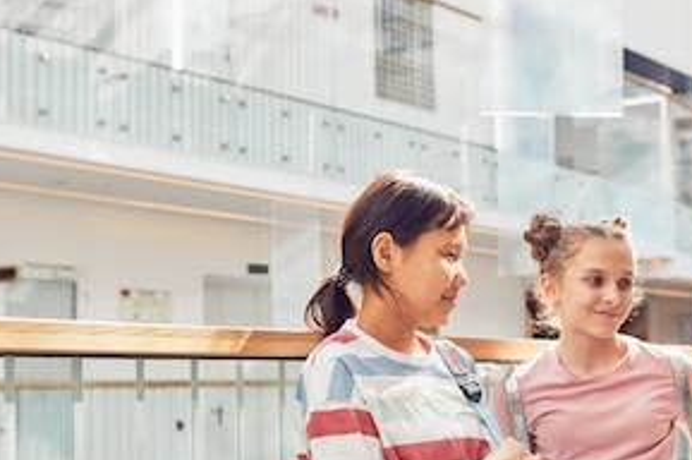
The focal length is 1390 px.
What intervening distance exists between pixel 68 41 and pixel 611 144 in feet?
18.6

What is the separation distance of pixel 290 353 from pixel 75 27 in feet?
27.3

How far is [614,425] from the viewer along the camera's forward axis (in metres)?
2.24

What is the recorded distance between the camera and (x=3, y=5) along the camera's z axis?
9723 mm

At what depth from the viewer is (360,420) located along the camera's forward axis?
5.45ft

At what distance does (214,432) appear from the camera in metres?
2.27

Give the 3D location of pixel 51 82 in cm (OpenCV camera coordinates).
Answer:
(-203, -101, 987)

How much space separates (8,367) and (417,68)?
11616 millimetres

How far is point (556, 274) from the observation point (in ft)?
7.64

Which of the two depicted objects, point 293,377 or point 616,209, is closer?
point 293,377

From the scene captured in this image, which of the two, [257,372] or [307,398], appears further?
[257,372]

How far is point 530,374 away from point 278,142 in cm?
927

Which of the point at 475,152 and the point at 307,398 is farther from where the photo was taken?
the point at 475,152

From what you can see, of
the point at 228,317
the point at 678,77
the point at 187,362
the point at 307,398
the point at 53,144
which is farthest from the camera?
the point at 678,77

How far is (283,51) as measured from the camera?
1163 centimetres

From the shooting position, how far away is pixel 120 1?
412 inches

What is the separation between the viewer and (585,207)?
514 inches

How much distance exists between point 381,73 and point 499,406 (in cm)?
1068

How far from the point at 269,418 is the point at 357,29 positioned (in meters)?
10.3

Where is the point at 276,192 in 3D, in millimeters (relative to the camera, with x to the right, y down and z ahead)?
(-559, -298, 11407)

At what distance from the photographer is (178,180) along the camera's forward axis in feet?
35.4

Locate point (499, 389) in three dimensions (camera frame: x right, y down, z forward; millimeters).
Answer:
(259, 269, 2341)

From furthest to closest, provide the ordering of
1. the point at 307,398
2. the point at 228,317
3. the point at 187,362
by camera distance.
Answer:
the point at 228,317
the point at 187,362
the point at 307,398
